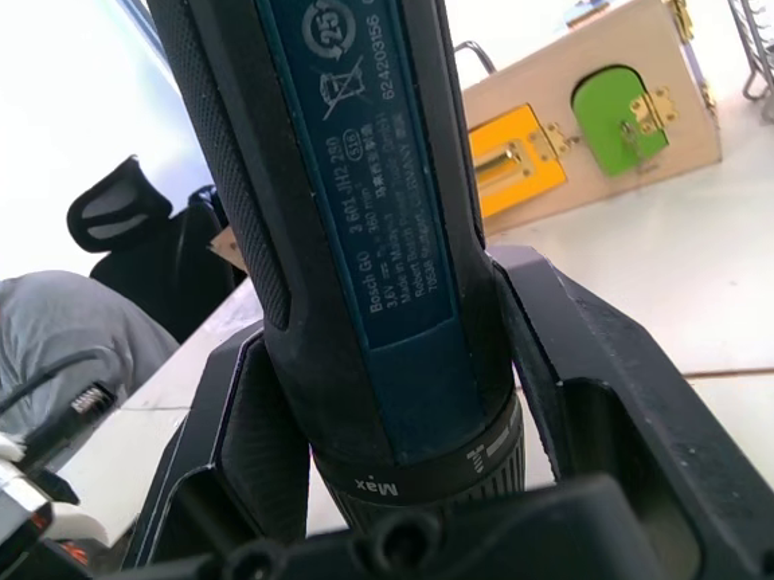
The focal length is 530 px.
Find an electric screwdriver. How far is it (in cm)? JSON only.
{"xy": [313, 65], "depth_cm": 5.6}
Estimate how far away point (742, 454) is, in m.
0.052
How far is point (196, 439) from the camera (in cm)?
6.4
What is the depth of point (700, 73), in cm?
34.8
